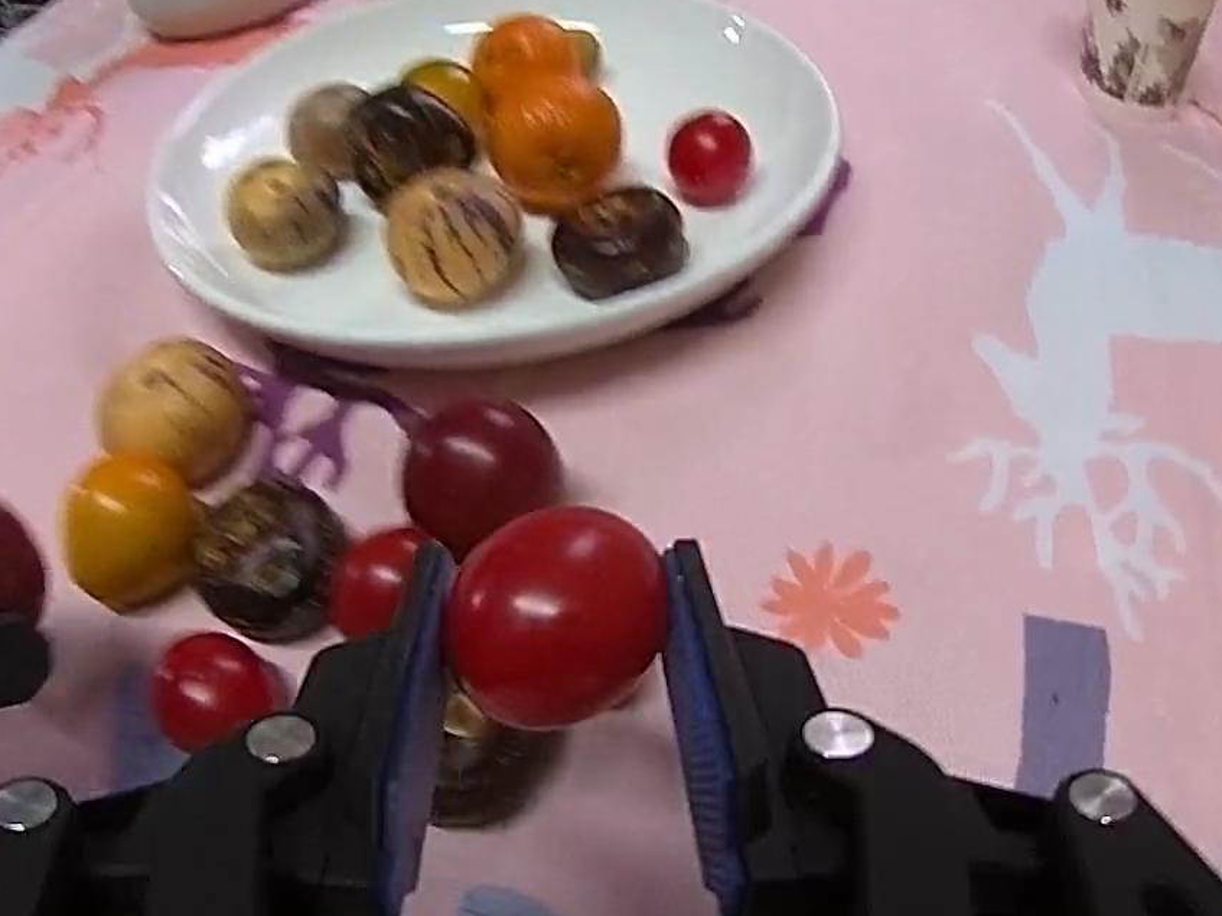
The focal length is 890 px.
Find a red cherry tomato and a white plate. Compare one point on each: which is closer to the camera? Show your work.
Red cherry tomato: pixel (561, 605), depth ≈ 10.3 cm
White plate: pixel (683, 52), depth ≈ 37.1 cm
Depths: 10.3 < 37.1
Answer: red cherry tomato
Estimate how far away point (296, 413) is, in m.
0.26
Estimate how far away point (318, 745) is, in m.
0.07
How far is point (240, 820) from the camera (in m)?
0.06
